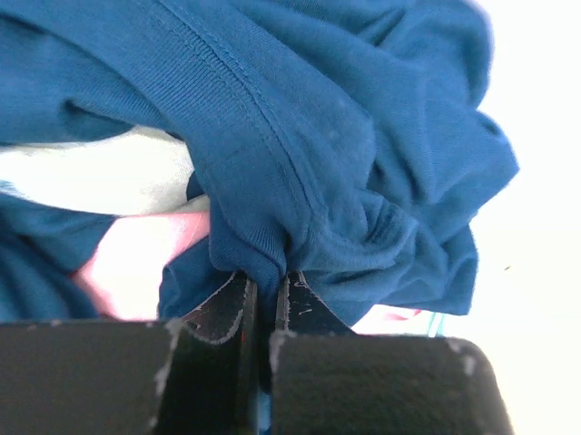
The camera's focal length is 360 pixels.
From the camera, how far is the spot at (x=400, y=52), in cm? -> Roughly 15.2 centimeters from the viewpoint.
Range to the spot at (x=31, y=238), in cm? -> It's 12.6 centimeters away.
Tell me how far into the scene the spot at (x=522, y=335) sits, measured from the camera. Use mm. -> Approximately 350 millimeters.
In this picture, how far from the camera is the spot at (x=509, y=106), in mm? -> It's 249 millimeters away.
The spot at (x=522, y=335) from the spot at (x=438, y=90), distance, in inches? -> approx 12.1 inches
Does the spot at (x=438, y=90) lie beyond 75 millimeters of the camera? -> yes
